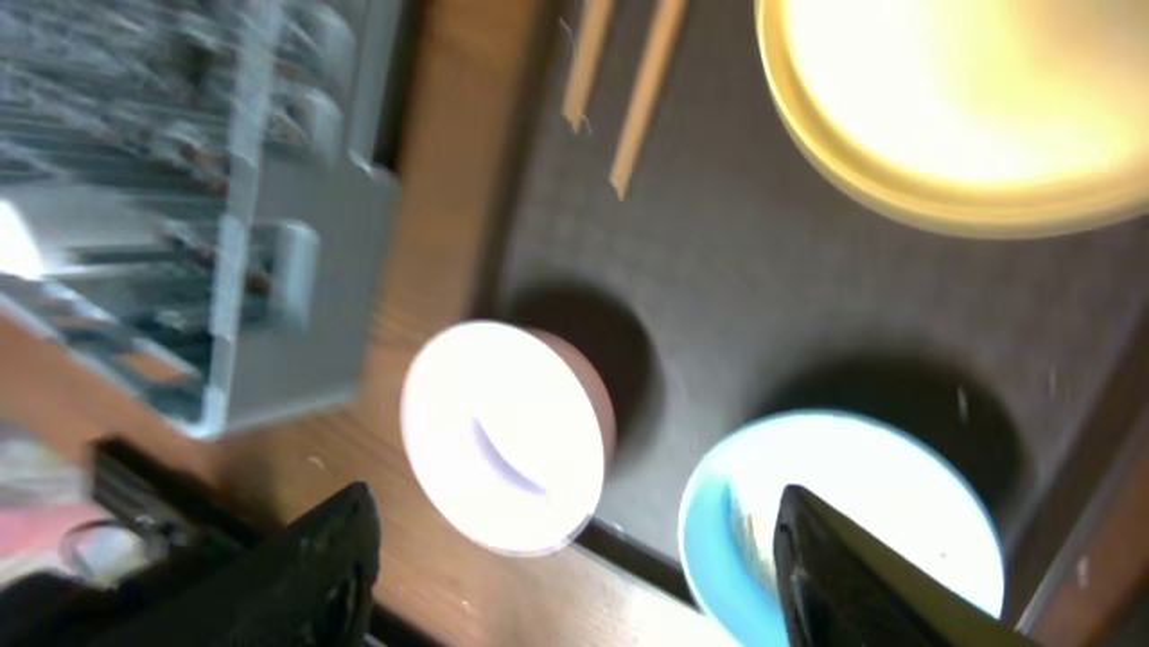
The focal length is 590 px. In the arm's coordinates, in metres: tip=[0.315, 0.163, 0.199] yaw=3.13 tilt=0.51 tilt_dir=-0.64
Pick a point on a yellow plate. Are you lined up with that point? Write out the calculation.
Yellow plate: at (963, 105)
Spot straight below the gripper: (750, 340)
Offset right in the image: about 0.080 m
Offset up in the image: about 0.103 m
Image right, in the arm's axes = (cos(yaw), sin(yaw)) = (cos(3.13), sin(3.13)) = (-1.000, 0.012)
Image up, in the arm's axes = (-sin(yaw), cos(yaw)) = (-0.012, -1.000)
Move = offset right * image right + offset up * image up = 0.080 * (-1.000, 0.012) + 0.103 * (-0.012, -1.000) = (-0.081, -0.102) m
Goal = tip + move = (0.315, 0.163) + (-0.081, -0.102) = (0.234, 0.061) m
Distance to move = sqrt((-0.081)^2 + (-0.102)^2) = 0.130 m
Lined up (within 0.02 m)? 0.130 >= 0.02, so no
